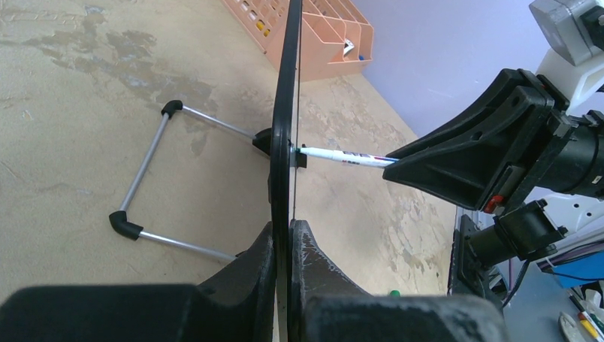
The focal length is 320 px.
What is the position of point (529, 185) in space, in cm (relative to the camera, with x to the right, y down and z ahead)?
(16.6, 1.0, 23.1)

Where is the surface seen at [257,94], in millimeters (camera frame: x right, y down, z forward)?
(-62, -107, 452)

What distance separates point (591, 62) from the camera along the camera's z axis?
19.1 cm

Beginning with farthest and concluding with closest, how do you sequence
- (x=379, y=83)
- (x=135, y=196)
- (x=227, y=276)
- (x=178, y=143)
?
(x=379, y=83) → (x=178, y=143) → (x=135, y=196) → (x=227, y=276)

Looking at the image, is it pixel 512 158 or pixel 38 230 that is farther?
pixel 512 158

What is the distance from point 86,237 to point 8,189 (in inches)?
2.17

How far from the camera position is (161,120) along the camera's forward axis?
31.9 centimetres

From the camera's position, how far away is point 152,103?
1.064ft

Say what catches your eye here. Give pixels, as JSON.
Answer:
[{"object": "wire stand", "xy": [143, 170]}]

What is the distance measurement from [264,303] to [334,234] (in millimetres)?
330

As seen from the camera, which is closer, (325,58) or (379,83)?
(325,58)

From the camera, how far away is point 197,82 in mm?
385

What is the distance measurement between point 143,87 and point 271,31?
0.836ft

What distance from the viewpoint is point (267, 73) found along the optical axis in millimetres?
501

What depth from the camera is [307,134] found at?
0.475 meters

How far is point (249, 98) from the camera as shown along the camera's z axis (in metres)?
0.435

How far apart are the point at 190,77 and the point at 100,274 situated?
245 millimetres

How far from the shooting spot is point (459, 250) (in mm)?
562
